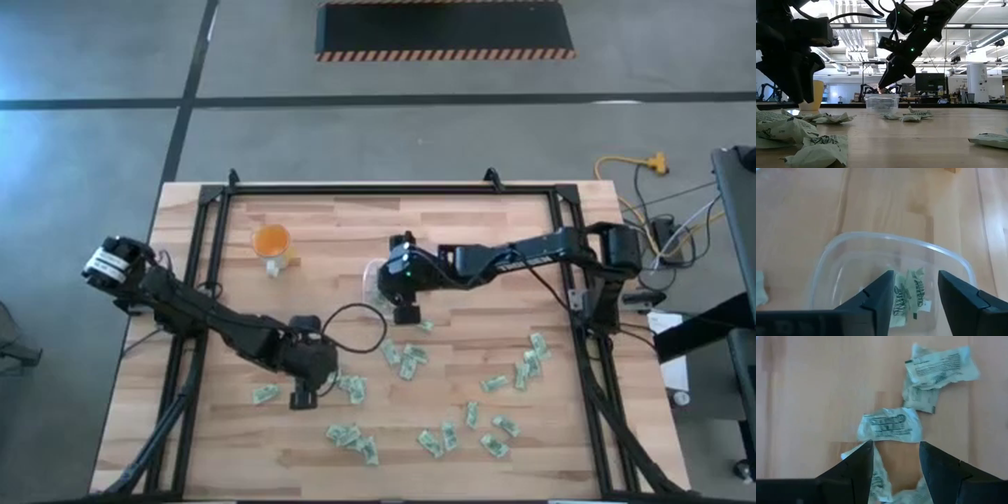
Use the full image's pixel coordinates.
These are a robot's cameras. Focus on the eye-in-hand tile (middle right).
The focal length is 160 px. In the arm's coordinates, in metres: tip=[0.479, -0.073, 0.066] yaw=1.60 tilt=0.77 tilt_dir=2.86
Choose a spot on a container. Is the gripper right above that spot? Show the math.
Container: at (827, 262)
Where the gripper would land: (899, 290)
Offset right in the picture ≈ -0.073 m
Offset up in the picture ≈ 0.024 m
Picture right, in the arm's axes = (cos(yaw), sin(yaw)) = (cos(1.60), sin(1.60)) = (-0.029, 1.000)
Picture up, in the arm's axes = (-sin(yaw), cos(yaw)) = (-1.000, -0.029)
Move = offset right · picture right + offset up · picture up = -0.073 · (-0.029, 1.000) + 0.024 · (-1.000, -0.029) = (-0.022, -0.074) m
Target = tip + move = (0.479, -0.073) + (-0.022, -0.074) = (0.457, -0.147) m
Distance to move = √((-0.022)² + (-0.074)²) = 0.077 m
Lined up (within 0.02 m)? 0.077 ≥ 0.02, so no
